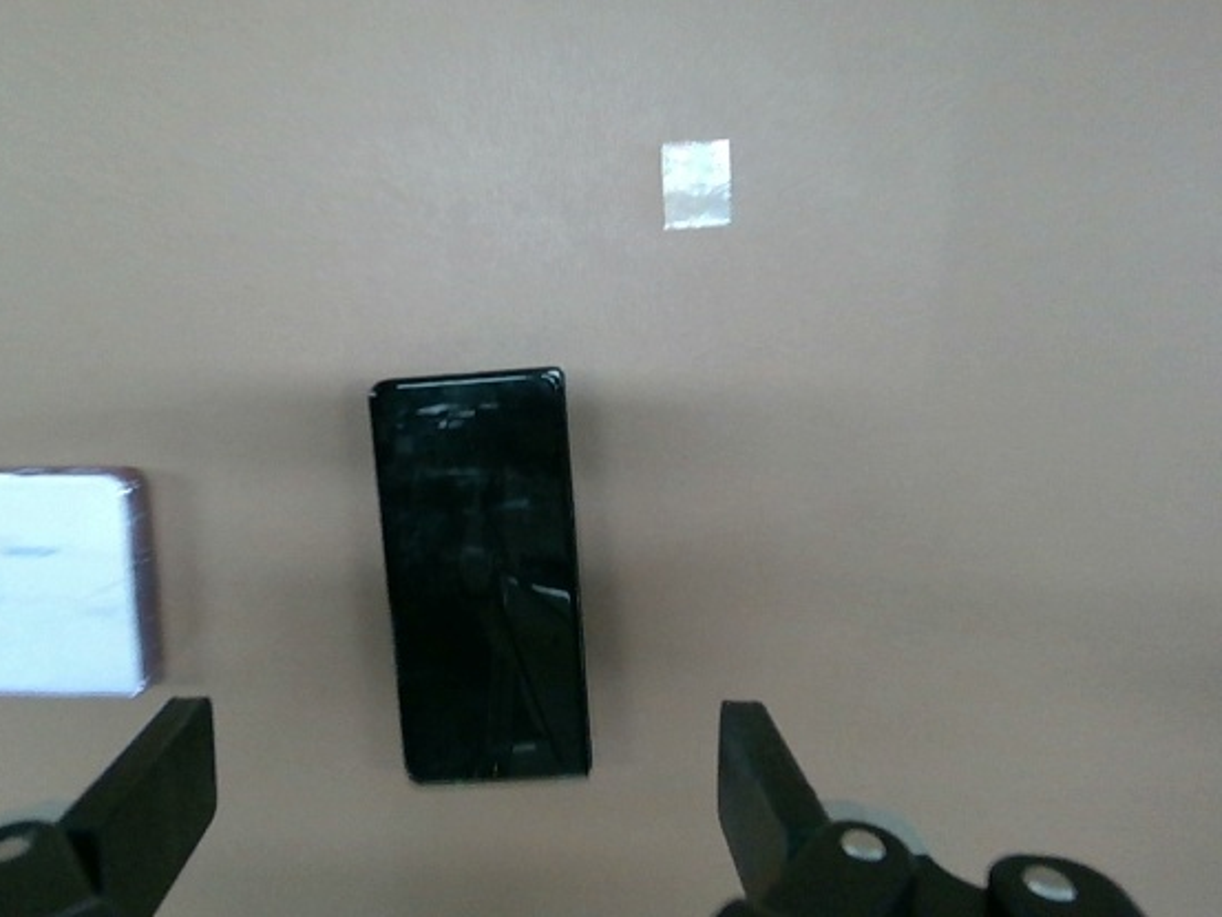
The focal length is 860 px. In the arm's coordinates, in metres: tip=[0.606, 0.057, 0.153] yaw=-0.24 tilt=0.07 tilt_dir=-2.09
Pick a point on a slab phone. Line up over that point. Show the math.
Slab phone: pixel (478, 577)
Going straight down, the gripper lands at: (500, 509)
Error right in the image ≈ -0.009 m
Error up in the image ≈ -0.025 m
Image right, in the arm's axes = (cos(yaw), sin(yaw)) = (cos(-0.24), sin(-0.24)) = (0.971, -0.238)
Image up, in the arm's axes = (-sin(yaw), cos(yaw)) = (0.238, 0.971)
Move = error right · image right + error up · image up = -0.009 · (0.971, -0.238) + (-0.025) · (0.238, 0.971) = (-0.015, -0.022) m
Target = tip + move = (0.606, 0.057) + (-0.015, -0.022) = (0.591, 0.035) m
Distance to move = √((-0.015)² + (-0.022)²) = 0.027 m
Already lined up (within 0.02 m)? 0.027 ≥ 0.02, so no
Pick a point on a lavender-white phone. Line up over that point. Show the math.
Lavender-white phone: pixel (38, 582)
Going straight down, the gripper lands at: (500, 509)
Error right in the image ≈ -0.174 m
Error up in the image ≈ -0.026 m
Image right, in the arm's axes = (cos(yaw), sin(yaw)) = (cos(-0.24), sin(-0.24)) = (0.971, -0.238)
Image up, in the arm's axes = (-sin(yaw), cos(yaw)) = (0.238, 0.971)
Move = error right · image right + error up · image up = -0.174 · (0.971, -0.238) + (-0.026) · (0.238, 0.971) = (-0.175, 0.016) m
Target = tip + move = (0.606, 0.057) + (-0.175, 0.016) = (0.431, 0.073) m
Distance to move = √((-0.175)² + 0.016²) = 0.176 m
Already lined up (within 0.02 m)? 0.176 ≥ 0.02, so no
